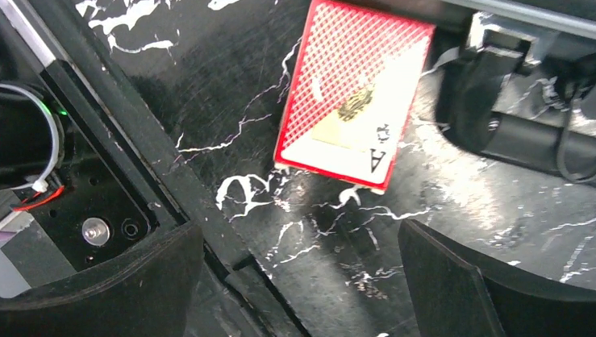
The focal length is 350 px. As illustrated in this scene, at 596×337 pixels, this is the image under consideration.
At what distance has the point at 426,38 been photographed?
180 millimetres

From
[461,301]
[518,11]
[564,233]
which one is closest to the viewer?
[461,301]

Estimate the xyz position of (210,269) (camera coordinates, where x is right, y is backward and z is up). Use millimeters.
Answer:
(-61, -243, -71)

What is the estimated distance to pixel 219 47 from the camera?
215 millimetres

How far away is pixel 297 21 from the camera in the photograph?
207 millimetres

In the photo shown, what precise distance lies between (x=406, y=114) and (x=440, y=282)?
107 mm

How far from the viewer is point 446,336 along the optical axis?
9.8 centimetres

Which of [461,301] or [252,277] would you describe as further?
[252,277]

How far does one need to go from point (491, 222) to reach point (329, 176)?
10.5 centimetres

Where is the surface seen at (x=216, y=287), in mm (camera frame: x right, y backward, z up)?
(-57, -242, -83)

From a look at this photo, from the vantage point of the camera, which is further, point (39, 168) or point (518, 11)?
point (39, 168)

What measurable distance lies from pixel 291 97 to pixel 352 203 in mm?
76

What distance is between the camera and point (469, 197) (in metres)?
0.21

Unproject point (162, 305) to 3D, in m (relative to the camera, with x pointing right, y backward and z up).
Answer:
(-0.041, -0.105, -0.042)

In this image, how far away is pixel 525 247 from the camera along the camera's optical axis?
208 mm

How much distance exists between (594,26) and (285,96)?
0.15 meters

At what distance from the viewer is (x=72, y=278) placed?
0.281ft

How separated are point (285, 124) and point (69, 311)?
145 millimetres

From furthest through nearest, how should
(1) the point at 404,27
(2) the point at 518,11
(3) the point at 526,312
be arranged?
(1) the point at 404,27, (2) the point at 518,11, (3) the point at 526,312

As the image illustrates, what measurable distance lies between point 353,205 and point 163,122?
0.435 ft

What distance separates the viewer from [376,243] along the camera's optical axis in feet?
0.72

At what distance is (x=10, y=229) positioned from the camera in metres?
0.26

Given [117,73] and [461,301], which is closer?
[461,301]
